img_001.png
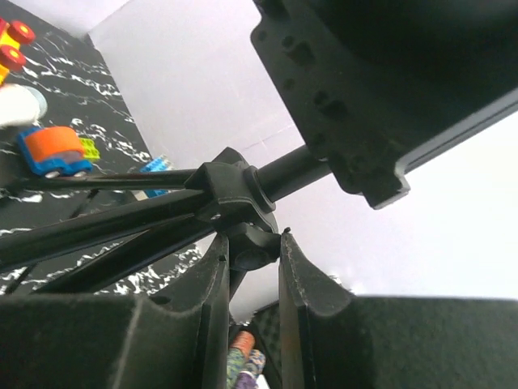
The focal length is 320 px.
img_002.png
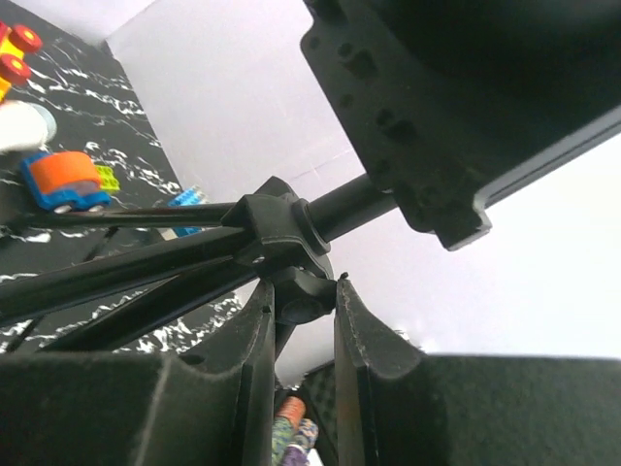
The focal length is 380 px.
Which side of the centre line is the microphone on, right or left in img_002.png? left
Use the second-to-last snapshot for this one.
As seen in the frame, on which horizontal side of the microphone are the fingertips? right
